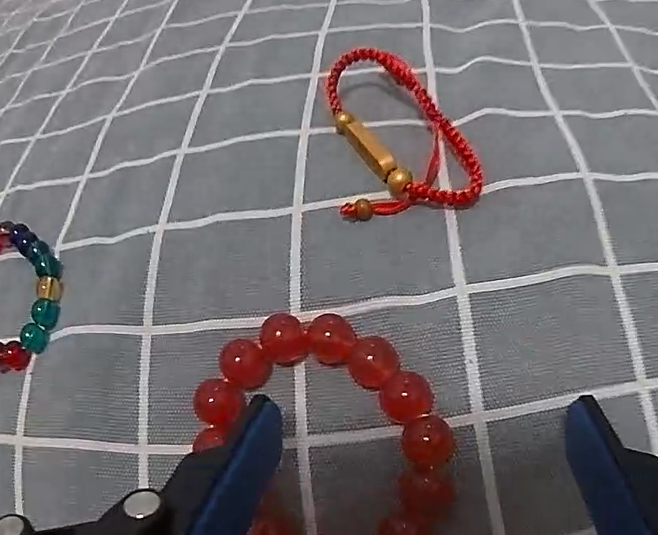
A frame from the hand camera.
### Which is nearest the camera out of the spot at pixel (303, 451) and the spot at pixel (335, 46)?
The spot at pixel (303, 451).

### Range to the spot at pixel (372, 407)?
0.131 m.

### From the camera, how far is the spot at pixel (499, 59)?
0.201 m.

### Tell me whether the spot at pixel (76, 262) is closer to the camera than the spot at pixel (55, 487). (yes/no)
No.

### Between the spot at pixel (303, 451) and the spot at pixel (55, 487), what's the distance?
0.083 m.

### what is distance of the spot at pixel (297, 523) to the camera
0.120 m.

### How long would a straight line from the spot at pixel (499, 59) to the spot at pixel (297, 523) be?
0.197 m.

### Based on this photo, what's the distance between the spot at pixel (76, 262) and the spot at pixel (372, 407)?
0.120 m.

